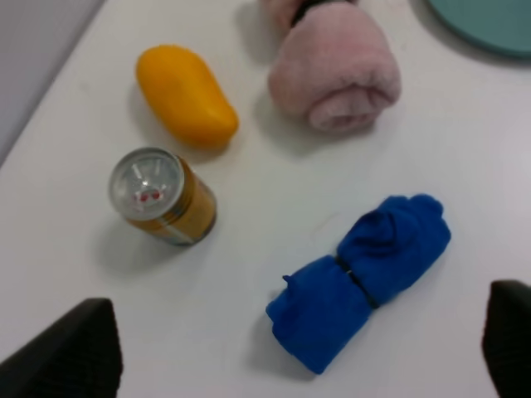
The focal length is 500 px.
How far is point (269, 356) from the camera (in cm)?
44.6
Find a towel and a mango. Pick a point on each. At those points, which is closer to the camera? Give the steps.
Towel: pixel (336, 75), depth ≈ 41.7 cm
Mango: pixel (187, 94), depth ≈ 48.2 cm
Comparison: 41.7 < 48.2
Answer: towel
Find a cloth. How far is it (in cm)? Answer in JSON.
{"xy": [361, 278], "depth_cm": 39.5}
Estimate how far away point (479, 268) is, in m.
0.428
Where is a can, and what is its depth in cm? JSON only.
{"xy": [162, 198], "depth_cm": 40.5}
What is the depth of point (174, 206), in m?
0.401
